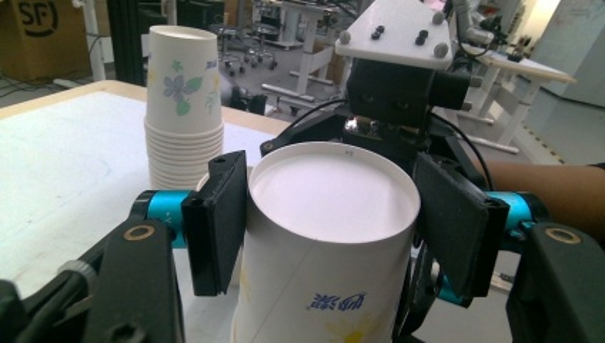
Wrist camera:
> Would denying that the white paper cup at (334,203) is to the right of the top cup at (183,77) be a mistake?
Yes
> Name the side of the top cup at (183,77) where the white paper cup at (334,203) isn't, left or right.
Left
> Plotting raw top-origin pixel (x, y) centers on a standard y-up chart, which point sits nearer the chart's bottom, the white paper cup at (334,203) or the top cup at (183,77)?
The top cup
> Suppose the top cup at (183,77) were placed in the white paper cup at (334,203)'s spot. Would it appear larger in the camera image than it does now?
Yes
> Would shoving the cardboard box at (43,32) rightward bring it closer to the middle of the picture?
Yes
